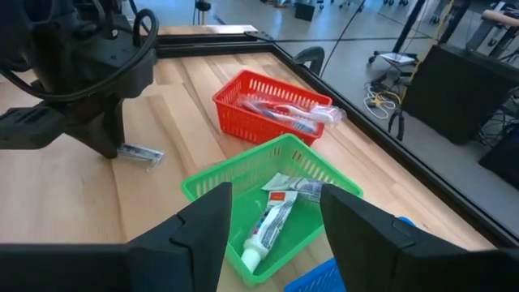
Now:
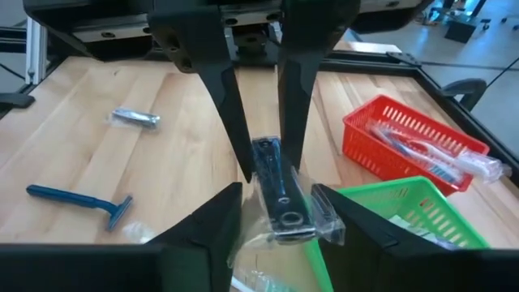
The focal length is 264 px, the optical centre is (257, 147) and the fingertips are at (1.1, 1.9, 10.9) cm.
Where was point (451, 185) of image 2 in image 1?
[310, 135]
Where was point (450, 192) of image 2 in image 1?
[311, 141]
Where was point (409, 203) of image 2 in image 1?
[284, 158]
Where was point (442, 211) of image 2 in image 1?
[309, 159]
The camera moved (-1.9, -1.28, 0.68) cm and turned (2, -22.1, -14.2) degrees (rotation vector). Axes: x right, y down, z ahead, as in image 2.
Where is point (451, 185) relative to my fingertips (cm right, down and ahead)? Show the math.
Match in image 1: (310, 135)
Lens distortion: small, but the shift is too small to rely on once the turn is undone
Estimated depth ~ 27.6 cm
Right of the camera ~ 20.5 cm
Down from the camera ~ 4.0 cm
Offset = (right, down, depth) - fingertips = (20.5, 4.0, 27.6) - (1.1, 1.9, 10.9) = (19.4, 2.1, 16.7) cm
If I closed now, would that point be between the fingertips? no
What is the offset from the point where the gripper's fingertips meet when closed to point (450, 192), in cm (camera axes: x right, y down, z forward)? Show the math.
Match in image 1: (311, 141)
Lens distortion: small, but the shift is too small to rely on once the turn is undone
Estimated depth ~ 28.0 cm
Right of the camera ~ 20.7 cm
Down from the camera ~ 4.9 cm
Offset = (right, down, depth) - fingertips = (20.7, 4.9, 28.0) - (1.1, 1.9, 10.9) = (19.6, 3.0, 17.1) cm
If I closed now, would that point be between the fingertips? no
